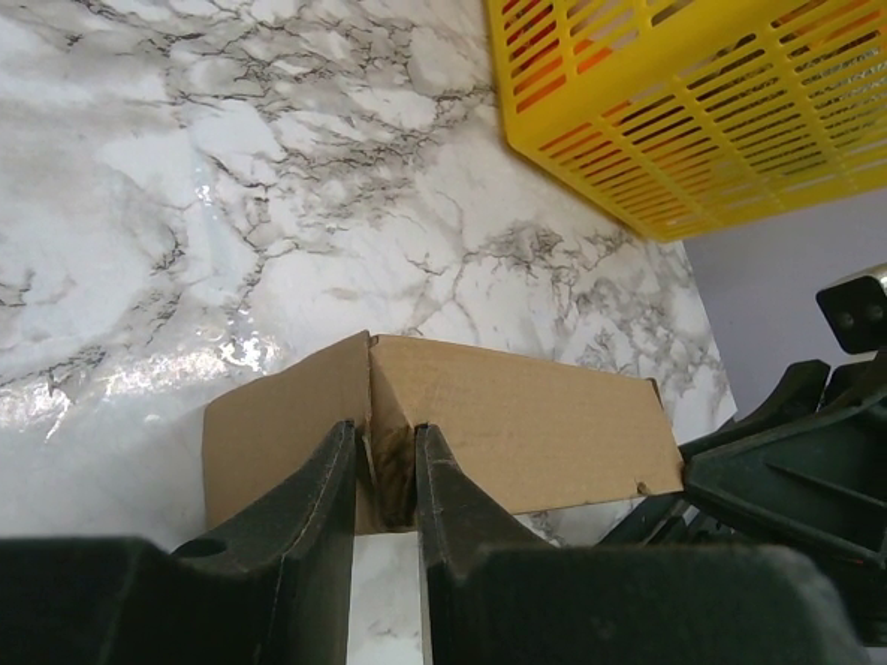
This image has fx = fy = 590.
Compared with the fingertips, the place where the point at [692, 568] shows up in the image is lower.
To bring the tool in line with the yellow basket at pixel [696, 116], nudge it right.
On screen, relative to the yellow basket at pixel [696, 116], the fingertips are lower.
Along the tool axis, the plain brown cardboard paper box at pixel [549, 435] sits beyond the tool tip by 1 in.
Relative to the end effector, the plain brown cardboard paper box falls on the right.
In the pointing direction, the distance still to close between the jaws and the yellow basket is 11 in.
